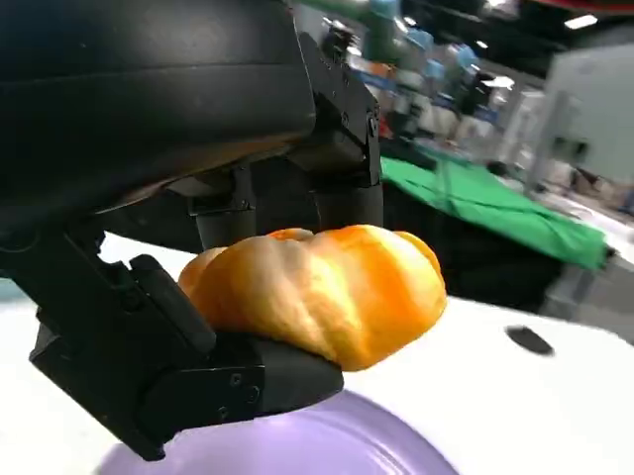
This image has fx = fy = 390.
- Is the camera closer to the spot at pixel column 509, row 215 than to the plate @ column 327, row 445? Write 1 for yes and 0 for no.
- 0
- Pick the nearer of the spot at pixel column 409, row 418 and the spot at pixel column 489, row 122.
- the spot at pixel column 409, row 418
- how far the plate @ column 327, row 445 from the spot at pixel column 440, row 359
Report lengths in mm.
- 181 mm
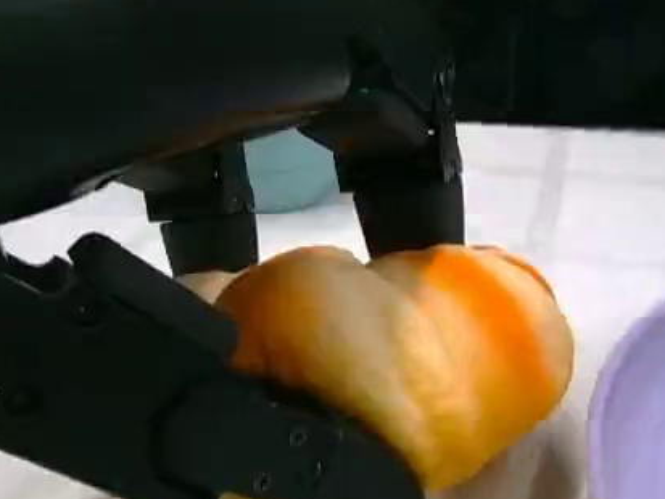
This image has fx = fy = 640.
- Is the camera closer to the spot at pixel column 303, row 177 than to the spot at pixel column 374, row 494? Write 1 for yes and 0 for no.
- 0
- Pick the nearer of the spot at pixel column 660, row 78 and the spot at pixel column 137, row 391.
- the spot at pixel column 137, row 391
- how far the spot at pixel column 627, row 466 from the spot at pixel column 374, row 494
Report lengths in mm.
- 72 mm
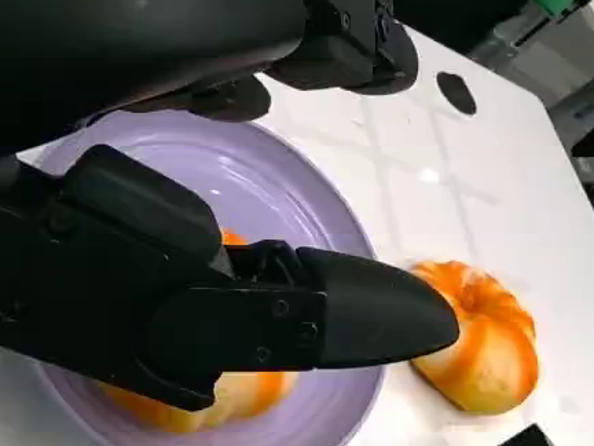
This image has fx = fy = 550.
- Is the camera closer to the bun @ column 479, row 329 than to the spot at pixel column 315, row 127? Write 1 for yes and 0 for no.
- 1
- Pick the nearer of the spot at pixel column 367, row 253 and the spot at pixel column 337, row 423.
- the spot at pixel column 337, row 423
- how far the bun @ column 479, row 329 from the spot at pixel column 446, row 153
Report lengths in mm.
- 209 mm
